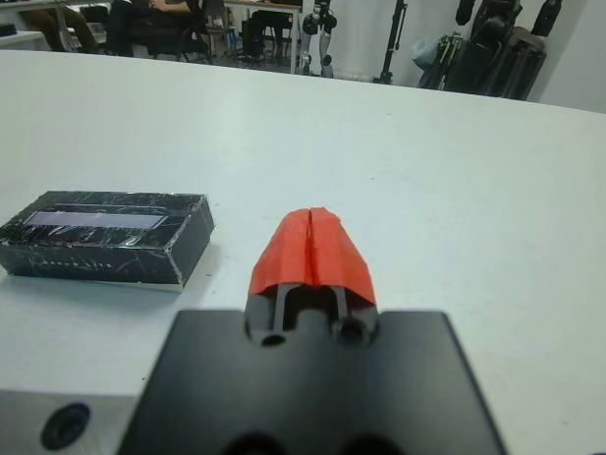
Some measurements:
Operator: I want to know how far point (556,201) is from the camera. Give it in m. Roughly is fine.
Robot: ~0.28 m.
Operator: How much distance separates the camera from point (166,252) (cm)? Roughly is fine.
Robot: ~15 cm.
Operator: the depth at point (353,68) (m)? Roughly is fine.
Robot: ~3.01 m.
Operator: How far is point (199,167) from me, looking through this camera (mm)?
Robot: ~282 mm.
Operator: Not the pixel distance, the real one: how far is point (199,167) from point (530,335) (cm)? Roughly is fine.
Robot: ~28 cm.
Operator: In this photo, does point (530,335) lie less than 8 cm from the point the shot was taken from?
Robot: No.
